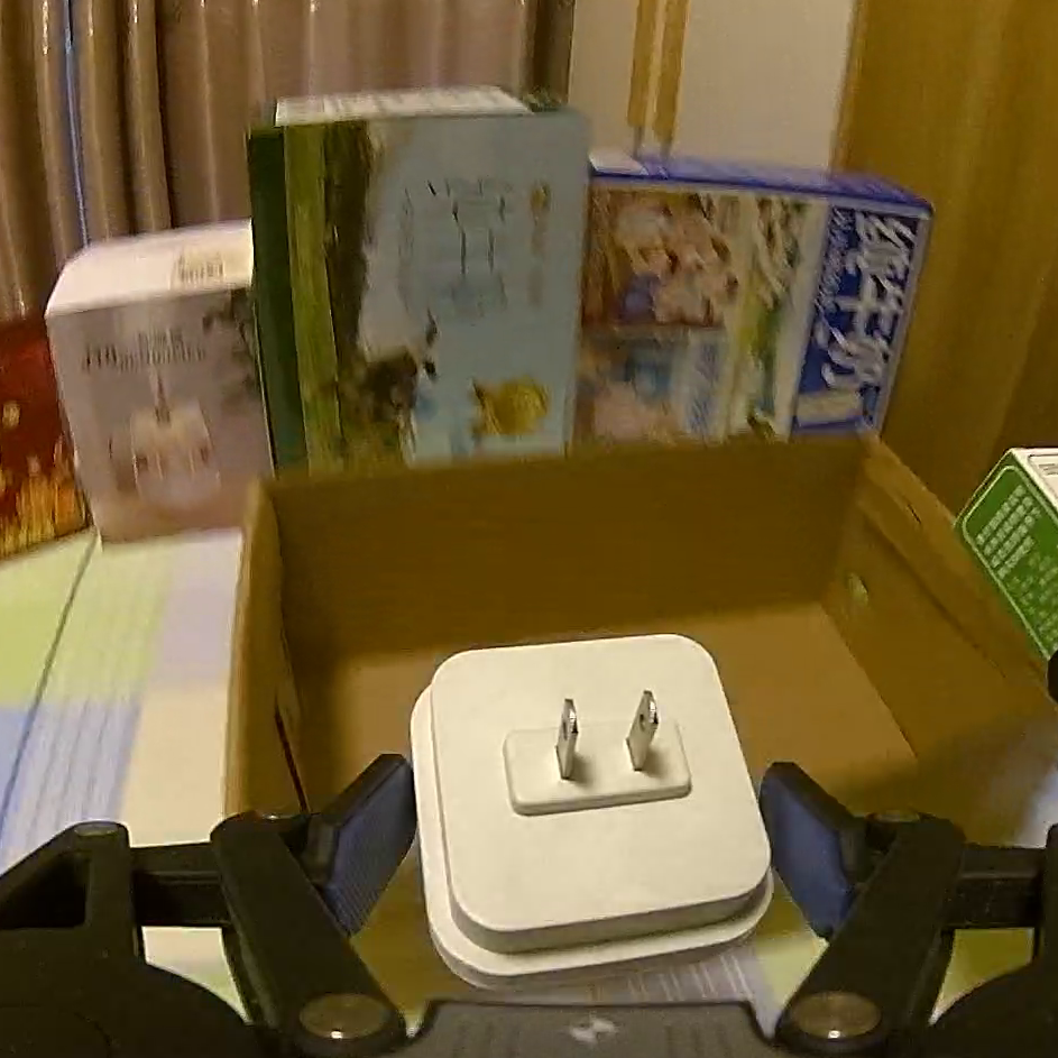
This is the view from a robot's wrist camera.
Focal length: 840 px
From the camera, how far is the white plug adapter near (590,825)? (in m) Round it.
0.13 m
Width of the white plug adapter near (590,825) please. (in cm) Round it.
6 cm
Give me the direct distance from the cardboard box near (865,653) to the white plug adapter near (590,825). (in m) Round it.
0.40 m
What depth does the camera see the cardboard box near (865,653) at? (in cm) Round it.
49 cm
